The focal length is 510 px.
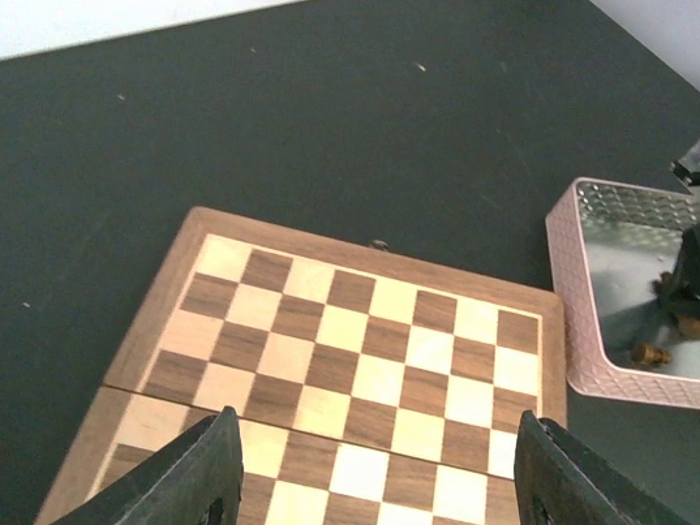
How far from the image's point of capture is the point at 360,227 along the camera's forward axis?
0.422 metres

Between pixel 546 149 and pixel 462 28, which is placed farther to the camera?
pixel 462 28

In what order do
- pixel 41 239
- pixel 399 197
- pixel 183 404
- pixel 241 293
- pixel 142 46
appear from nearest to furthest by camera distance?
pixel 183 404
pixel 241 293
pixel 41 239
pixel 399 197
pixel 142 46

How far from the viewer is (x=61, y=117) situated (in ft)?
1.473

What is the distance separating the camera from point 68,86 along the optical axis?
1.541 feet

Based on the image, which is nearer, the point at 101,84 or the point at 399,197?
the point at 399,197

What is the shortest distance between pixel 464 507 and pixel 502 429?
55 mm

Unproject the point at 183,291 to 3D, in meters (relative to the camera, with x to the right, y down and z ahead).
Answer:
(-0.111, 0.019, 0.347)

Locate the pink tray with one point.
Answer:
(610,383)

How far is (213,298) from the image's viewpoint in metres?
0.347

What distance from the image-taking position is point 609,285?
41.9 centimetres

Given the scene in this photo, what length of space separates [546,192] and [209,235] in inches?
12.02

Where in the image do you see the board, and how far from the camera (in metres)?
(351, 344), 0.340 metres

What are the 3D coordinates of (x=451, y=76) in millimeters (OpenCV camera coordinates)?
(110, -201, 546)

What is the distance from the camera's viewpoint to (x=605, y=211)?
0.443 meters

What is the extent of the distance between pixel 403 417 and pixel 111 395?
0.574 feet

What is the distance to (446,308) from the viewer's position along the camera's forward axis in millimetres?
364

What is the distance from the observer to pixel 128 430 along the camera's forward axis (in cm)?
29.6

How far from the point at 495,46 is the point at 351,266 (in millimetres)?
373
